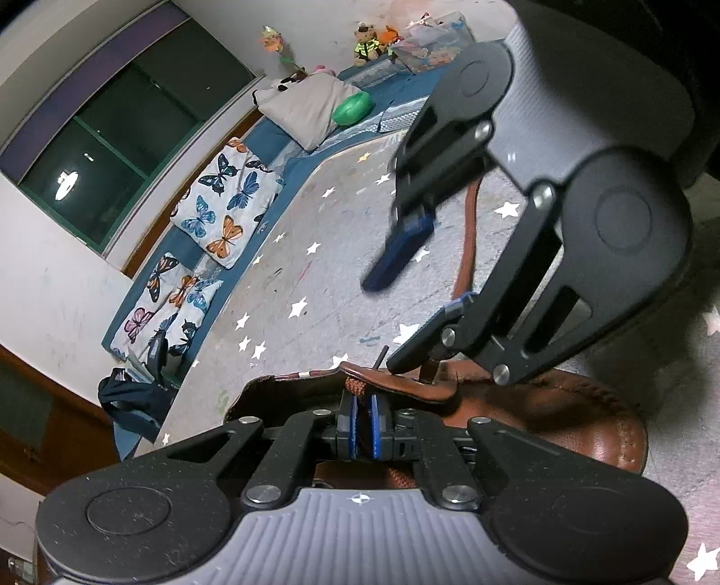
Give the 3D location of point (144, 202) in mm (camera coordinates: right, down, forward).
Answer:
(-1528, -805, 1893)

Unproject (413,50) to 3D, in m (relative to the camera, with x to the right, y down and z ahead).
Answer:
(0.274, -1.404, 1.326)

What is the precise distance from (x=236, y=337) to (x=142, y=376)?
0.881 metres

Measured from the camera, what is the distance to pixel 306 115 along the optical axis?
172.3 centimetres

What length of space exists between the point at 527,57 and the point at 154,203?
2.504 metres

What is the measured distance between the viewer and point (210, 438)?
7.9 centimetres

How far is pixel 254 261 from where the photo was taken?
52.7 centimetres

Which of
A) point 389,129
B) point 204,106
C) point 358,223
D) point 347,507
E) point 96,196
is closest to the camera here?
point 347,507

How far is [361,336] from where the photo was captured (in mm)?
282

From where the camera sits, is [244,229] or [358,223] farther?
[244,229]

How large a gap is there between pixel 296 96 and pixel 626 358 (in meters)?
2.184

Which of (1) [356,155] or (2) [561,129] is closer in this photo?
(2) [561,129]

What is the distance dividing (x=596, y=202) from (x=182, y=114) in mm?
2927

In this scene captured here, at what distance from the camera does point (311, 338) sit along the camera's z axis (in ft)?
1.060

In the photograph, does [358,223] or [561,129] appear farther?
[358,223]

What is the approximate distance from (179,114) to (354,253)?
268.0 cm

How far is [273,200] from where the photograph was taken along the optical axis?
1656 millimetres

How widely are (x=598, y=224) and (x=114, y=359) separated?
2081 millimetres

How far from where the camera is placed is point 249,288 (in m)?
0.480

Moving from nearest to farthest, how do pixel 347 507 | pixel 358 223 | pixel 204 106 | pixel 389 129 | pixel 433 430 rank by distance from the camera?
pixel 347 507 → pixel 433 430 → pixel 358 223 → pixel 389 129 → pixel 204 106

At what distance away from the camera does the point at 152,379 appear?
1.049 metres

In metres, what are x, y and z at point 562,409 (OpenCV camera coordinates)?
(0.088, 0.040, 0.123)

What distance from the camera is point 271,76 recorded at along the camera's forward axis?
7.329 ft
